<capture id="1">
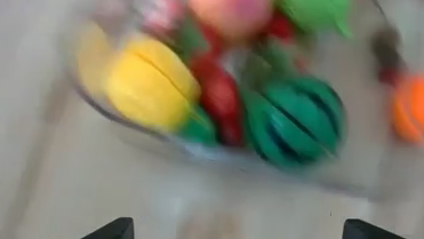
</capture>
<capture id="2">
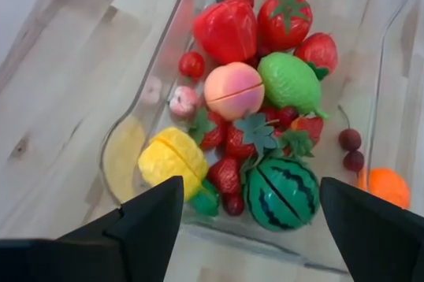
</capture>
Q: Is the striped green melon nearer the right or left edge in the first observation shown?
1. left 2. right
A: 2
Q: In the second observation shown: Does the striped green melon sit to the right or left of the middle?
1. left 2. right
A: 2
